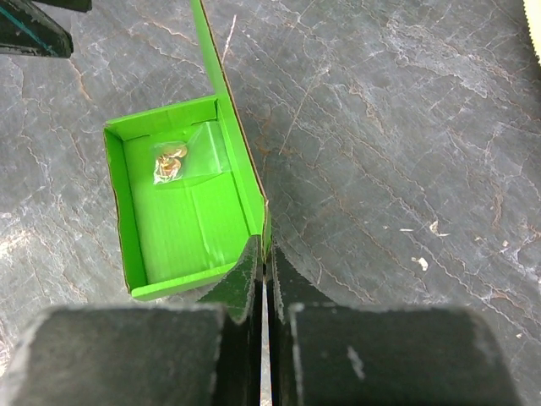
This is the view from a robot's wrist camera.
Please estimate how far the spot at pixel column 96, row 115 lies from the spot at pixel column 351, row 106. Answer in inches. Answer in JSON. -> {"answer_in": 8.4}
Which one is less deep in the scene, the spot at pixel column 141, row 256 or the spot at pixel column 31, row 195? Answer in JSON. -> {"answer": "spot at pixel column 141, row 256"}
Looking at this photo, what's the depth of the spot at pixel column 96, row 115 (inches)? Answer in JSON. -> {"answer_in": 11.2}
